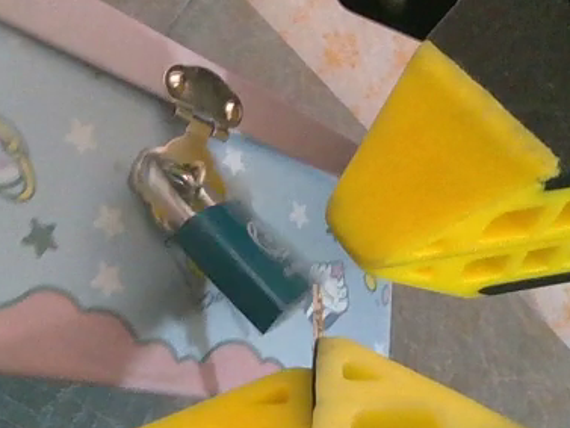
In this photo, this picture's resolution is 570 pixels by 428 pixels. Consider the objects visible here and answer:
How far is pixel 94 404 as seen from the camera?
237 mm

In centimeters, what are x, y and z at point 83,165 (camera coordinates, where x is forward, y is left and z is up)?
(11.6, 3.9, 0.9)

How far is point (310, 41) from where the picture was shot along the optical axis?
76.5 centimetres

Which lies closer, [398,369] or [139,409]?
[398,369]

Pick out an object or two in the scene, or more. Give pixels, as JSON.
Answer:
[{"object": "key", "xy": [316, 316]}, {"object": "padlock", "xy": [235, 260]}]

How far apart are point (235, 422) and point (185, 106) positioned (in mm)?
76

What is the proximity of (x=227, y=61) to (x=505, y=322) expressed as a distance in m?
0.370

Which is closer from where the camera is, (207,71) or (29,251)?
(29,251)

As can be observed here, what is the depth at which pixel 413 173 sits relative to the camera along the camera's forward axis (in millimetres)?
102

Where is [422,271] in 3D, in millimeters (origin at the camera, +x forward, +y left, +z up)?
(111, -26, -11)

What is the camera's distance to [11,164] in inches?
4.20

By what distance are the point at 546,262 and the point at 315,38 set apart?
68.6 cm

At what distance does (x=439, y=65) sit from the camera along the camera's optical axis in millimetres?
101

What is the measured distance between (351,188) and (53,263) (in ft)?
0.181

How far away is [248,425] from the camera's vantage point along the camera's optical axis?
0.244ft

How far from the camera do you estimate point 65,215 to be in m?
0.112

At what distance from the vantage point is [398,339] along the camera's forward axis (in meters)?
0.425

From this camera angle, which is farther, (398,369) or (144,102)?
(144,102)
